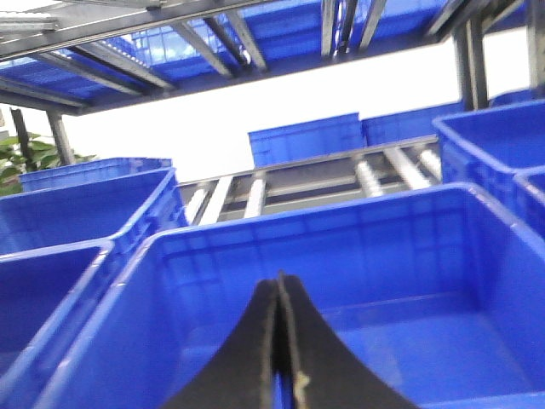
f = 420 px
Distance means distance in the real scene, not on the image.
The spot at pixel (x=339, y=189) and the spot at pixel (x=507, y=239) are 78.5 centimetres apart.
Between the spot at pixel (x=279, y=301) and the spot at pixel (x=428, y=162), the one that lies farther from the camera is the spot at pixel (x=428, y=162).
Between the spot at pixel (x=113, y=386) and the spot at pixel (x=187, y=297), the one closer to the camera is the spot at pixel (x=113, y=386).
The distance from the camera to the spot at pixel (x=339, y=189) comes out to 120.5 centimetres.
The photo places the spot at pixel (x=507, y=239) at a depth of 42.4 centimetres.
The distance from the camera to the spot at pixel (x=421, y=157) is 114.2 centimetres.
